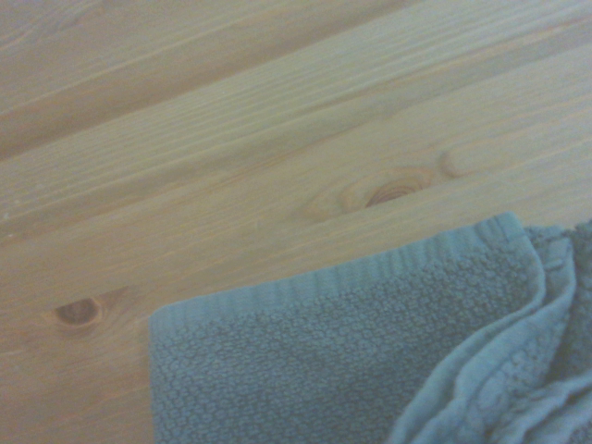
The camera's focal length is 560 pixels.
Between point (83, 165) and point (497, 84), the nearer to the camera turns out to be point (497, 84).
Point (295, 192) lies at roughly 0.299 meters from the camera.
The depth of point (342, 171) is 0.296 meters.
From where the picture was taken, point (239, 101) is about 0.327 meters away.
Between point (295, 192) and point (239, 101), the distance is 0.070 meters.
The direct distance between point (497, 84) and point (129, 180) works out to 0.209 meters.
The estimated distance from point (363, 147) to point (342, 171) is 0.017 meters.
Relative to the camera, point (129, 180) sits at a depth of 0.327 meters.
